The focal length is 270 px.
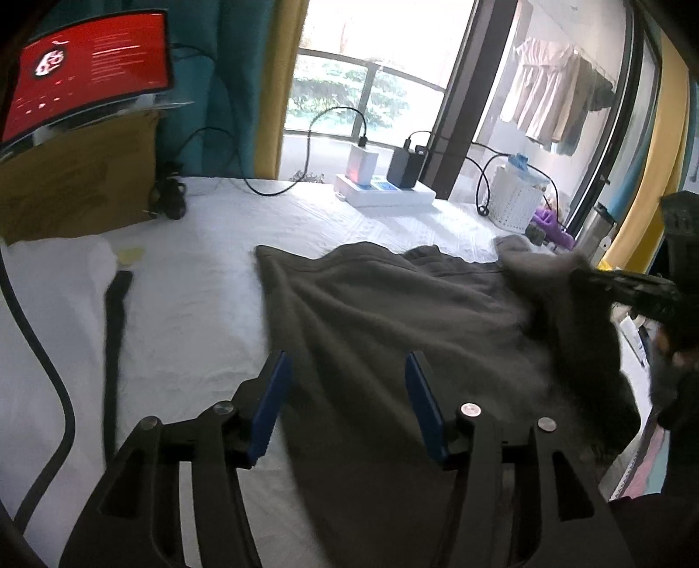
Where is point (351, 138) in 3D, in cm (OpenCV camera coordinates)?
(2.9, -114.1, 181.2)

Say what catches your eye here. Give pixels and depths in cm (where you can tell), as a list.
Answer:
- red screen (91,65)
- white charger tray (385,192): 40.7 cm
- garment (393,315): 21.7 cm
- white-covered table (196,306): 19.2 cm
- white basket (517,196): 44.6 cm

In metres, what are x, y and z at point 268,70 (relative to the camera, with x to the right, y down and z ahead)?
(-0.102, -0.284, 0.252)

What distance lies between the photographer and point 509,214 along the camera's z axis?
0.474 metres

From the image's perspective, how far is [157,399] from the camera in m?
0.129

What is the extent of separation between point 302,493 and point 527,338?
0.247m

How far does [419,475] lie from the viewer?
0.417 feet

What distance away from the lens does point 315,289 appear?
8.88 inches

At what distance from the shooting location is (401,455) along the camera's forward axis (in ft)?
0.451

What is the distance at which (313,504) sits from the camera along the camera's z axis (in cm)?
11.1

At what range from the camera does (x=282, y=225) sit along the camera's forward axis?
1.010 ft

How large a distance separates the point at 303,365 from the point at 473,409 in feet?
0.406

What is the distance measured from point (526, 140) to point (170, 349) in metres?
2.813

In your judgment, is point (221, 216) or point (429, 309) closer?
point (429, 309)

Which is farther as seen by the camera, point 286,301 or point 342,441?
point 286,301

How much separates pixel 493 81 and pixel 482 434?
640 millimetres

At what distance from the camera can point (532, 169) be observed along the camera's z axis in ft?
1.392

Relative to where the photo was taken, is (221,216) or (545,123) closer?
(221,216)
